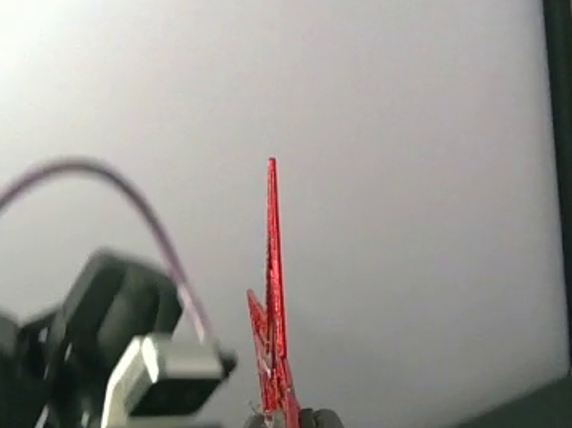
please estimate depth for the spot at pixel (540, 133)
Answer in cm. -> 90.2 cm
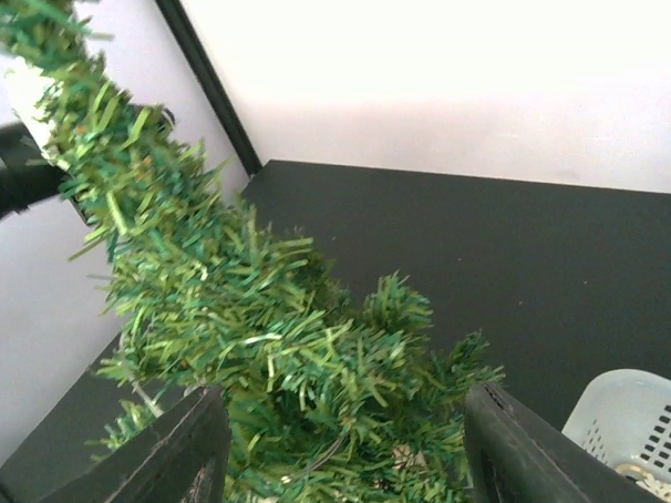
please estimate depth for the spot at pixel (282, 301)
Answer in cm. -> 19.3 cm
